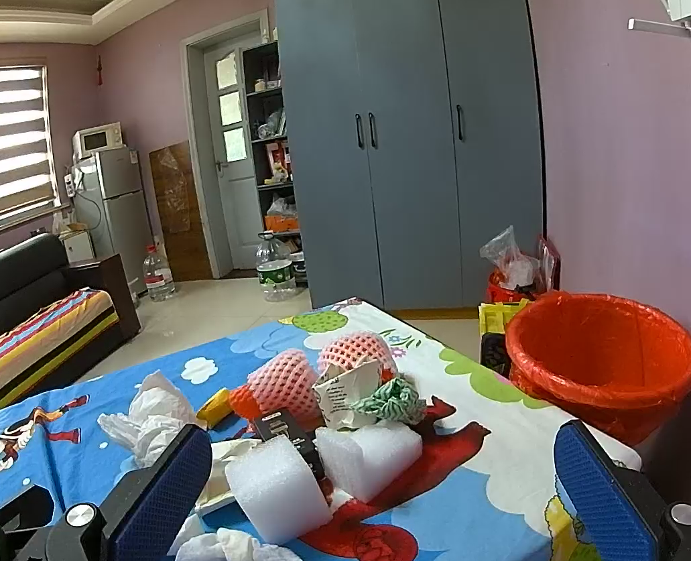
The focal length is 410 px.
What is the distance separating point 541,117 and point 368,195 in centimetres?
89.4

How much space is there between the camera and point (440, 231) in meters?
1.909

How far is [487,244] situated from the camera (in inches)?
68.25

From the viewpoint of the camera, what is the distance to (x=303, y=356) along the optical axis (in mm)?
427

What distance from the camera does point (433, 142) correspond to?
1781mm

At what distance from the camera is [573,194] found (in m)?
1.191

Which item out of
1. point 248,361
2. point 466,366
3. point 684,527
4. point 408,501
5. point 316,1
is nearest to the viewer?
point 684,527

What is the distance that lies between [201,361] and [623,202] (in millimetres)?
870

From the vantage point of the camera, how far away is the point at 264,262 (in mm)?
2676

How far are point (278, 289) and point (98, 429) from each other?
7.311ft

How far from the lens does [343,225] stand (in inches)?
80.16

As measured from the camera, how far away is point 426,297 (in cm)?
204.1

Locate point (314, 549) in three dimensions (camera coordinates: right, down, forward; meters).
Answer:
(-0.029, 0.209, 0.274)

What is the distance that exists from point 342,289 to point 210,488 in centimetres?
183.3

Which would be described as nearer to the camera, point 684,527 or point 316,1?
point 684,527

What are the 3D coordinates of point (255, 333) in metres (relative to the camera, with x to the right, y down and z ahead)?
(-0.156, 0.090, 0.702)

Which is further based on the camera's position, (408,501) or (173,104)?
(173,104)
